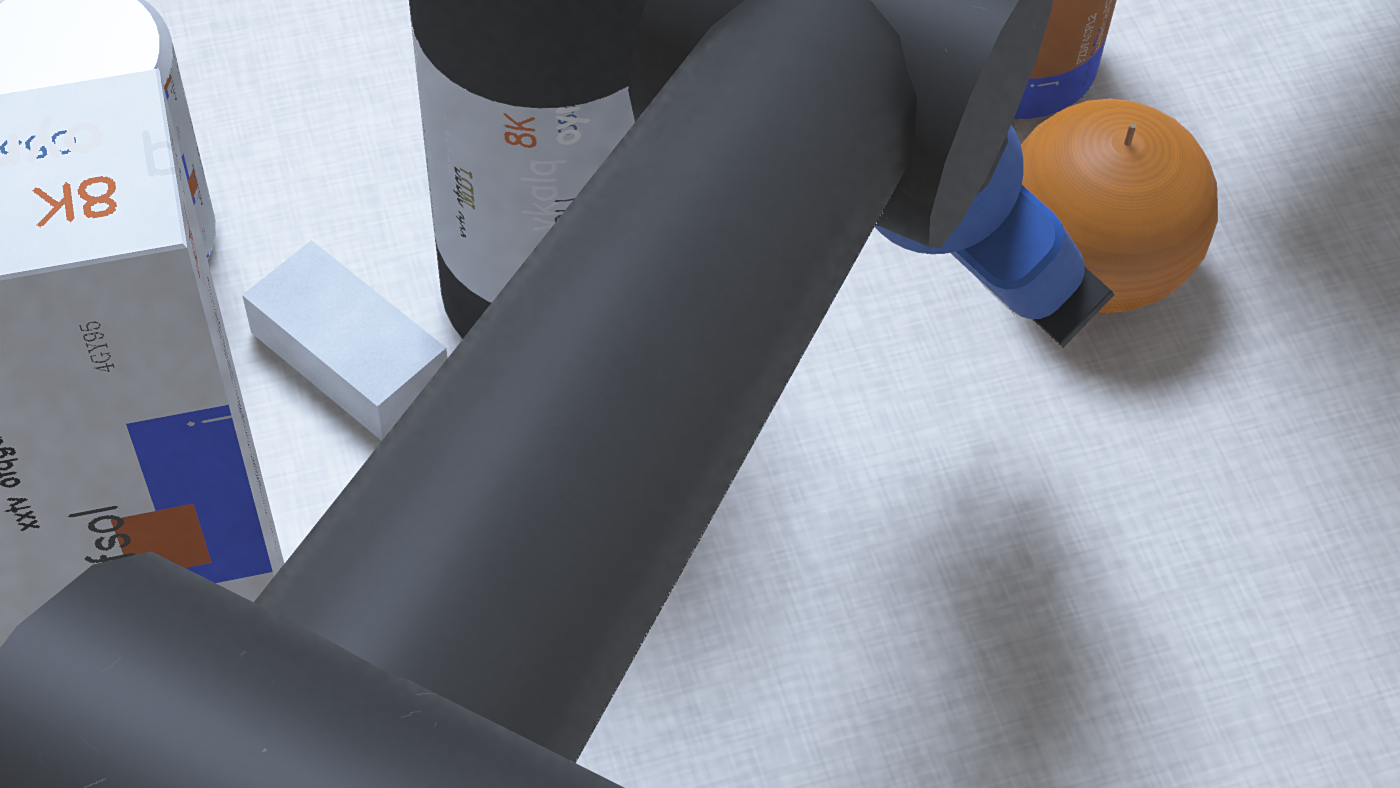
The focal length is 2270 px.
Question: Calculate the distance from the block @ (343,337) to the surface at (278,286).
A. 16 millimetres
B. 73 millimetres
C. 34 millimetres
D. 155 millimetres
Answer: C. 34 millimetres

Question: Calculate the distance from the surface at (482,750) to the surface at (737,25).
A. 508 millimetres
B. 1029 millimetres
C. 251 millimetres
Answer: C. 251 millimetres

Question: Calculate the distance from the surface at (407,108) to the surface at (272,563).
A. 179 millimetres
B. 328 millimetres
Answer: B. 328 millimetres

Question: Calculate the distance from the surface at (497,308) to the surface at (35,30).
A. 421 millimetres
B. 95 millimetres
C. 156 millimetres
D. 256 millimetres
Answer: A. 421 millimetres

Question: How far is the surface at (272,563) from me, looking through this camera?
A. 942 millimetres
B. 1399 millimetres
C. 634 millimetres
Answer: C. 634 millimetres

Question: Going by depth from the camera, is the surface at (497,308) the nearer one relative to the block @ (343,337)?
A. No
B. Yes
Answer: B. Yes

Question: Taking the surface at (482,750) as the closer one, how much farther is the surface at (737,25)?
A. 45 millimetres
B. 75 millimetres
C. 125 millimetres
D. 207 millimetres
Answer: D. 207 millimetres

